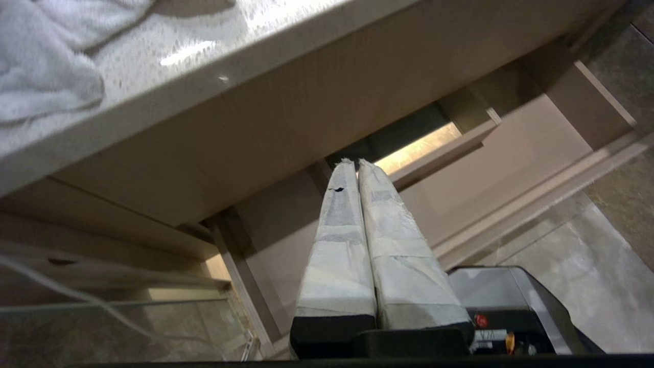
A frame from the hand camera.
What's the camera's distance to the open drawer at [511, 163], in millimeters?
Depth: 851 mm.
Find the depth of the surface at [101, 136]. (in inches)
Estimated at 10.5 in.
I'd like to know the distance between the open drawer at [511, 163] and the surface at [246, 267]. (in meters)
~0.715 m
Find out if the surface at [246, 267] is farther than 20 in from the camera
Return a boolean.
True
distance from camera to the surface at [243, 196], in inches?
The camera is 23.7 in from the surface at [243, 196].
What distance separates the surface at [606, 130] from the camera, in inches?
It's about 31.6 in away.
